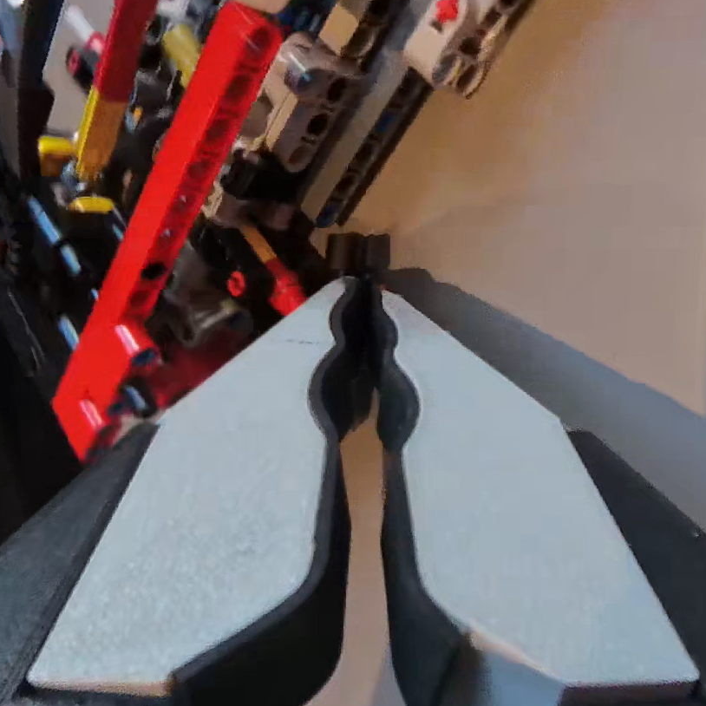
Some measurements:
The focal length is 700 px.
### Tell me the distance from the camera to the spot at (463, 525). I need it in metres. A rough figure will do.
About 0.08 m

### depth of the spot at (660, 77)
I need it in metres. A rough figure will do.
About 0.12 m

### Give the range difference of the spot at (46, 379) relative to the spot at (625, 314). I need it in metres. A rough figure will do.
About 0.04 m

### Need depth of the spot at (383, 167) from the camera. I need it in metres. A rough figure will do.
About 0.15 m

### What's the depth to the spot at (525, 156)? I need it in metres. A rough figure will do.
About 0.13 m

### How far away does the spot at (445, 544) sit from the point where this was shot? I need it in metres. A rough figure will do.
About 0.08 m

### How much is the distance from the spot at (383, 167) to the spot at (445, 544)? I need it in metres. A rough figure will do.
About 0.10 m

### I want to know how far the spot at (625, 314) is from the spot at (660, 77). I need it in metres. A rough figure will do.
About 0.04 m

